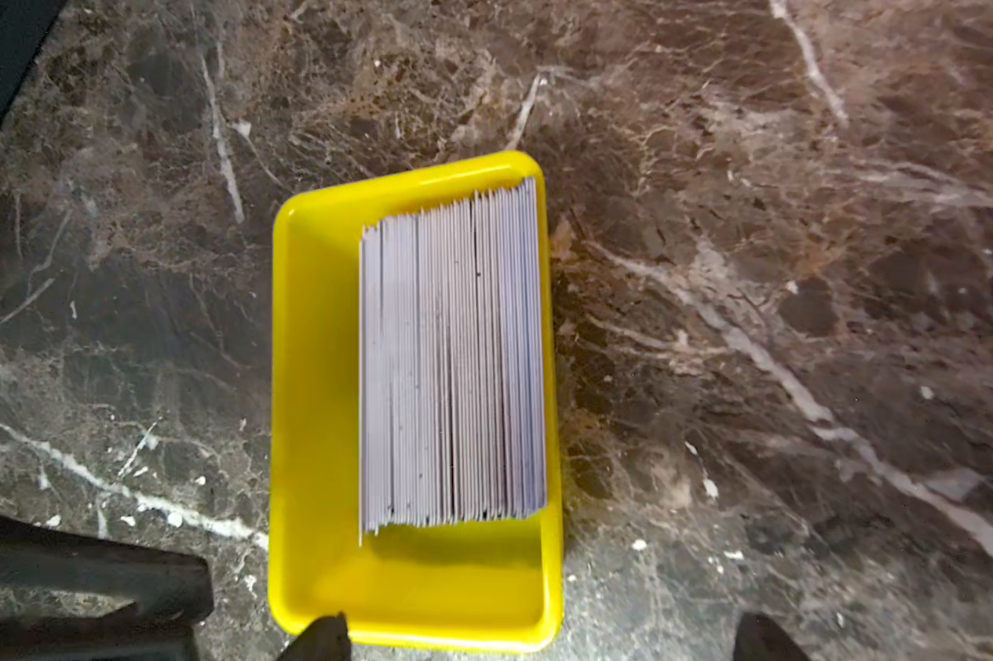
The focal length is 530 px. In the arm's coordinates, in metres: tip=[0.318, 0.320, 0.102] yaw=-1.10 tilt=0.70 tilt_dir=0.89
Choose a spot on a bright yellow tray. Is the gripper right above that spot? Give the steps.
Bright yellow tray: pixel (445, 586)
Going straight down, the gripper lands at: (615, 549)
Offset right in the picture ~ -0.055 m
Offset up in the picture ~ -0.010 m
Picture right, in the arm's axes = (cos(yaw), sin(yaw)) = (cos(-1.10), sin(-1.10)) = (0.454, -0.891)
Picture up, in the arm's axes = (-sin(yaw), cos(yaw)) = (0.891, 0.454)
Move = offset right * picture right + offset up * picture up = -0.055 * (0.454, -0.891) + (-0.010) * (0.891, 0.454) = (-0.034, 0.044) m
New position = tip + move = (0.318, 0.320) + (-0.034, 0.044) = (0.284, 0.364) m
Length of the move = sqrt((-0.034)**2 + 0.044**2) = 0.056 m
Lined up (within 0.02 m)? 0.056 >= 0.02, so no
